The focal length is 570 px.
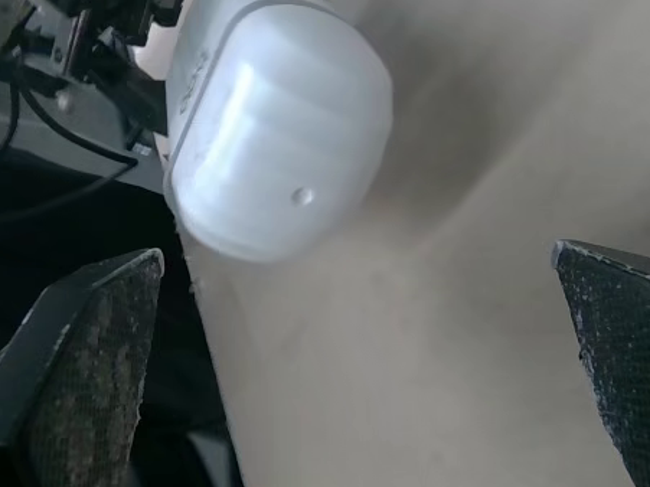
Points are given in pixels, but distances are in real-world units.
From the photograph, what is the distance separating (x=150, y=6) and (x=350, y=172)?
12.6 centimetres

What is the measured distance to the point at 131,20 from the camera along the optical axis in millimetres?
205

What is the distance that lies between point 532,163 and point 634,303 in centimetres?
8.0

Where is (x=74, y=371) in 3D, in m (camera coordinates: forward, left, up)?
(0.065, 0.029, -0.015)

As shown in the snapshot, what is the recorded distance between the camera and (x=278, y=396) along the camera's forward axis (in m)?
0.216

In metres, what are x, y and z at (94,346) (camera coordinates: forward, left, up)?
(0.071, 0.029, -0.013)

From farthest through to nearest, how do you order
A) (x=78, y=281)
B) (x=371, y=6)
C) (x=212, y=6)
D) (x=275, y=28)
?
(x=371, y=6) > (x=212, y=6) > (x=275, y=28) > (x=78, y=281)

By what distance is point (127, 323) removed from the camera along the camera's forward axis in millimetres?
83

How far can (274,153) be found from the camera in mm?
127

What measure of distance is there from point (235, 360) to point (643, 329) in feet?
0.633

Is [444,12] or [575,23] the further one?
[444,12]

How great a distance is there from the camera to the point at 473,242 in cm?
16.0

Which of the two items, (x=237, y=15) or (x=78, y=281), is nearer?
(x=78, y=281)

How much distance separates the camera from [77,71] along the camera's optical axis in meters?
0.197

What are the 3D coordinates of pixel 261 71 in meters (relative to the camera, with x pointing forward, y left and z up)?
(0.122, 0.014, 0.038)

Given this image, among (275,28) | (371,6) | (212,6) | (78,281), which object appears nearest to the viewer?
(78,281)

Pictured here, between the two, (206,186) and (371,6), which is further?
(371,6)

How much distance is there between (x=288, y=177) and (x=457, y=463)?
0.279 ft

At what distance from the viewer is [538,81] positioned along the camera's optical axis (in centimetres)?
15.5

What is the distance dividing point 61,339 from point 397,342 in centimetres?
12.4

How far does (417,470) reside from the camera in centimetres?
15.8

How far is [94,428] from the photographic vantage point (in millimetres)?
70

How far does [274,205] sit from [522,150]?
0.071m
